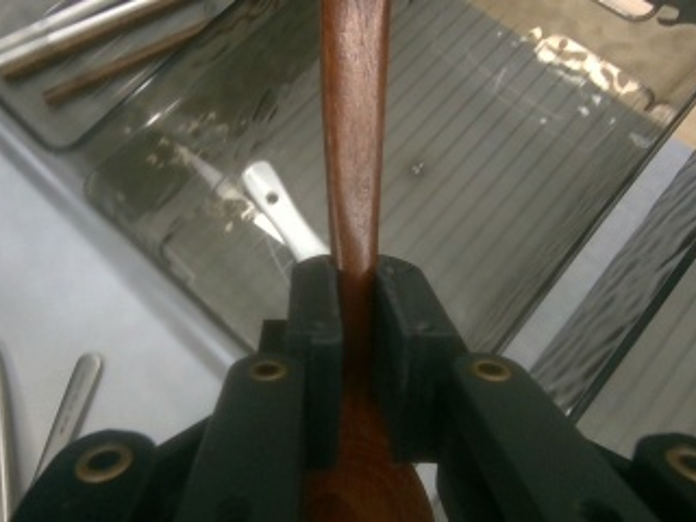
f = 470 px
the surface at column 444, row 383 camera range (centimeters) = 7.4
the surface at column 240, row 349 depth estimate (centimeters) = 22.9
the surface at column 666, row 164 depth value (centimeters) = 27.4
the surface at column 148, row 353 depth (centimeters) = 22.6
farther item, the surface at column 275, row 225 vs the surface at column 494, row 383 = surface at column 275, row 225
the surface at column 309, row 220 depth estimate (centimeters) = 24.9
the surface at column 309, row 220 distance from the surface at column 444, row 383 (centimeters) = 18.3
estimated 3D distance, the surface at column 240, row 349 to the surface at column 275, row 225 (centimeters) = 6.6
